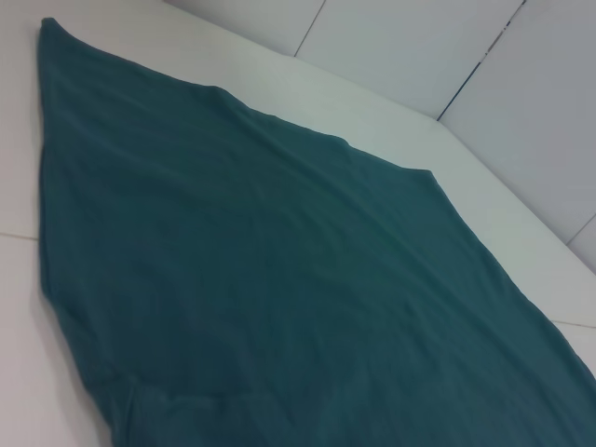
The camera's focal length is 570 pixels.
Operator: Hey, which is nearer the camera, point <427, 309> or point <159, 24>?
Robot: point <427, 309>
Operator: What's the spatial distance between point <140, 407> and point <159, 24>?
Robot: 60.9 cm
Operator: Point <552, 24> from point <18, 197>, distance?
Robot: 98.5 cm
